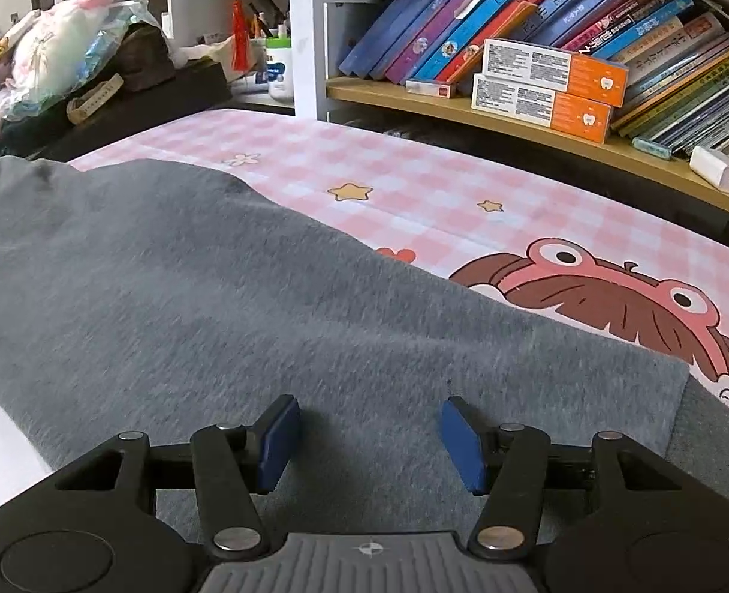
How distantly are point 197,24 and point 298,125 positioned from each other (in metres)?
0.472

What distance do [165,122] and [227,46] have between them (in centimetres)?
20.1

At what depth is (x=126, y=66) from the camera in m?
0.528

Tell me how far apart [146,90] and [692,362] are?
69.5cm

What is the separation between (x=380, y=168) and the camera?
1.277 feet

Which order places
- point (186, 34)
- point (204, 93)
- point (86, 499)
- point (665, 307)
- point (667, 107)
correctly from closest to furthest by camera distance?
point (86, 499) < point (665, 307) < point (667, 107) < point (204, 93) < point (186, 34)

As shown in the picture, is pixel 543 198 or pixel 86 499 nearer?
pixel 86 499

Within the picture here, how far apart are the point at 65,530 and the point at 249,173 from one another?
371mm

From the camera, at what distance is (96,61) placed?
47.1 centimetres

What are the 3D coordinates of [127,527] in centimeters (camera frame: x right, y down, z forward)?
(-3.5, 3.4, 5.3)

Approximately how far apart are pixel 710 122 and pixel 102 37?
2.465 ft

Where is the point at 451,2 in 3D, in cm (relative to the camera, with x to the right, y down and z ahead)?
(10.0, -34.0, 43.1)

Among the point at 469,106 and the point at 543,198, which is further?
the point at 469,106

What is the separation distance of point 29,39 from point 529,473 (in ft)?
2.620

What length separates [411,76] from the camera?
511 millimetres

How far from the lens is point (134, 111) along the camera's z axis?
53.5cm

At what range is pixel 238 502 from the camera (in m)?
0.066

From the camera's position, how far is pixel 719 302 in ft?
0.771

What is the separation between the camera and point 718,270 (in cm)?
26.8

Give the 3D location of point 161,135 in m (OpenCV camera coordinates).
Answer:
(-0.266, -0.212, 0.518)

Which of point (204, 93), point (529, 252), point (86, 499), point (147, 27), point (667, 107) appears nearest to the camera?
point (86, 499)

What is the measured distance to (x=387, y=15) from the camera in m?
0.489

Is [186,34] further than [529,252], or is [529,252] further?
[186,34]
